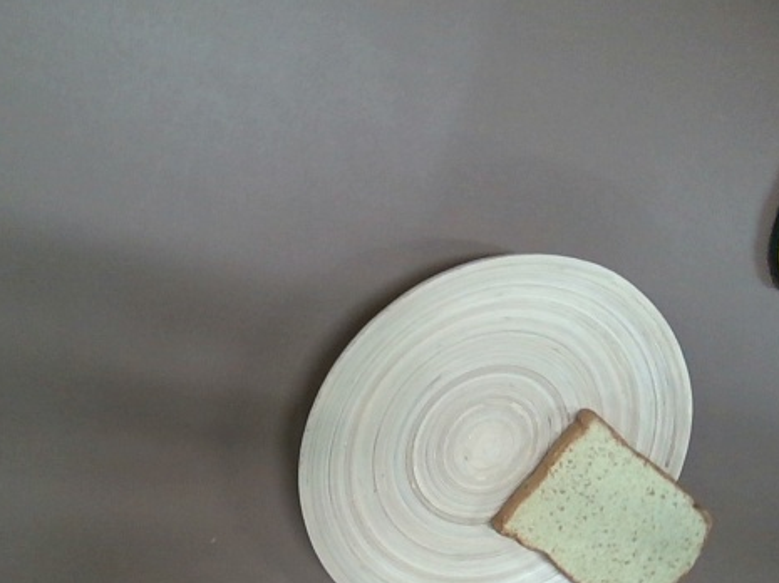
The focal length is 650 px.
Suppose someone pokes the bread at pixel (x=603, y=508) so it slides left in the picture; does it go toward the centre or away from the centre of the frame?
Answer:
toward the centre
Compared with the spot now at the image centre, does the bread at pixel (x=603, y=508) slip out of the picture later or earlier when the camera turns right?
Answer:
later
